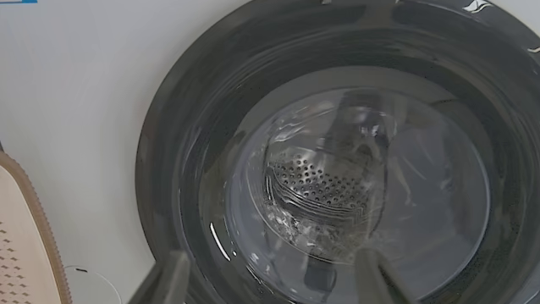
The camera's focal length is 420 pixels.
(1) Estimate the camera's range to the basket at (15,265). (in inches)
Solution: 18.5 inches
(2) Estimate the camera's range to point (237,78). (in inches)
Solution: 16.0 inches
(3) Compute the depth of point (498,31) in camera coordinates. (in inches)
Solution: 13.0 inches
(4) What's the camera's distance to point (344,107), in inches?
Solution: 17.0 inches
(5) I want to know how far point (68,89) is from the camera. (in inches)
Solution: 18.4 inches
(6) Is it more than 10 inches from the camera to point (410,148)?
Solution: yes
